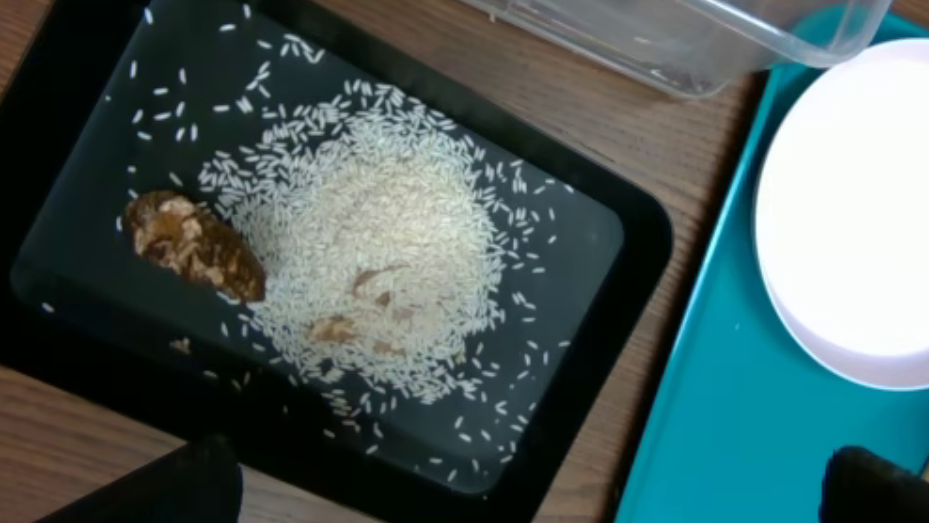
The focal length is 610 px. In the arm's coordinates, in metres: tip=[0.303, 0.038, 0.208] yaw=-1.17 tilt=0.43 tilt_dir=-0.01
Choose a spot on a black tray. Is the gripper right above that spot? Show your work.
Black tray: pixel (53, 301)
Going straight down, the gripper lands at: (455, 294)
Gap right in the picture ~ -0.180 m
Gap up in the picture ~ -0.003 m
Picture right, in the arm's axes = (cos(yaw), sin(yaw)) = (cos(-1.17), sin(-1.17)) = (0.390, -0.921)
Picture up, in the arm's axes = (-sin(yaw), cos(yaw)) = (0.921, 0.390)
Move = gap right * picture right + gap up * picture up = -0.180 * (0.390, -0.921) + (-0.003) * (0.921, 0.390) = (-0.073, 0.165) m
Target = tip + move = (0.303, 0.038) + (-0.073, 0.165) = (0.230, 0.203) m
Length of the move = sqrt((-0.073)**2 + 0.165**2) = 0.180 m
Lined up (within 0.02 m)? 0.180 >= 0.02, so no
